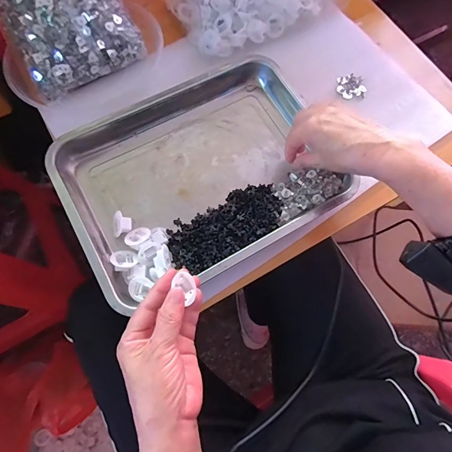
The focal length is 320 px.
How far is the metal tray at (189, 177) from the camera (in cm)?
45.2
